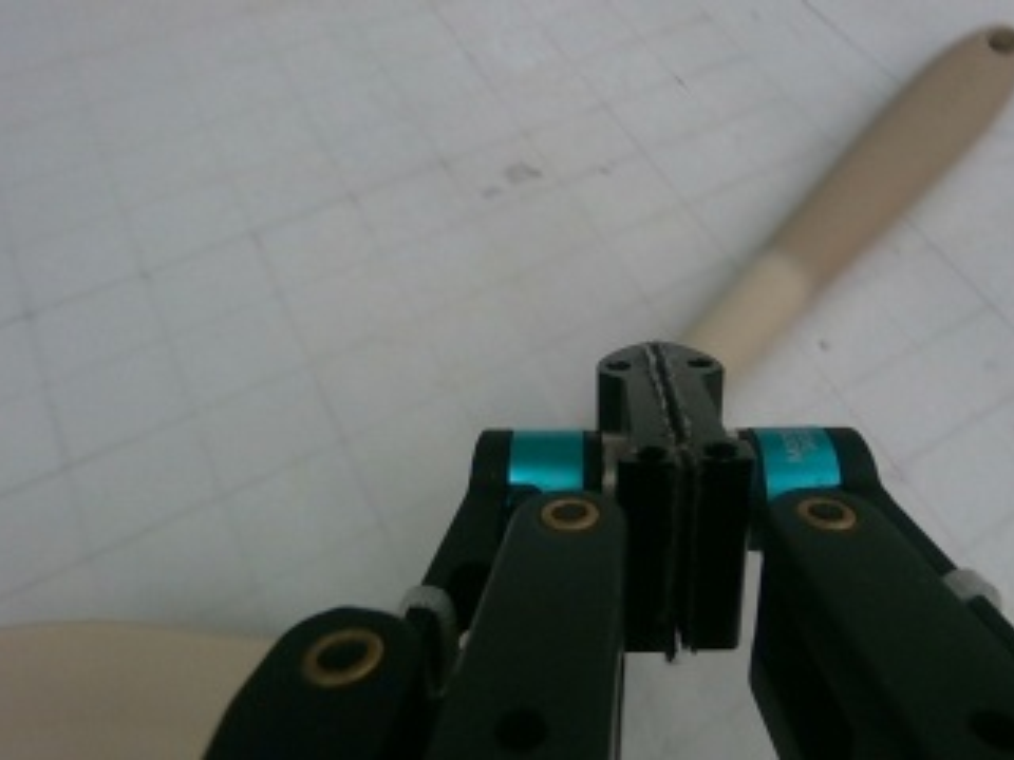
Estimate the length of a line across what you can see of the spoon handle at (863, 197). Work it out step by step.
Actual size ≈ 2.2 cm
Opposite edges: (830, 165), (891, 225)
Size in the image = sqrt((891 - 830)^2 + (225 - 165)^2) = 86 px
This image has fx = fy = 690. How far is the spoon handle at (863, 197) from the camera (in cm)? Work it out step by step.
Distance = focal length * actual size / size in the image = 690 * 2.2 / 86 = 17.7 cm
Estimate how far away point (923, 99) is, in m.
0.186
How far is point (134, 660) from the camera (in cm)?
8.8
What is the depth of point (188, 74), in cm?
18.0
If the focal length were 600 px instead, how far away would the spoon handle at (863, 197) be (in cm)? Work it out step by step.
Distance = focal length * actual size / size in the image = 600 * 2.2 / 86 = 15.3 cm
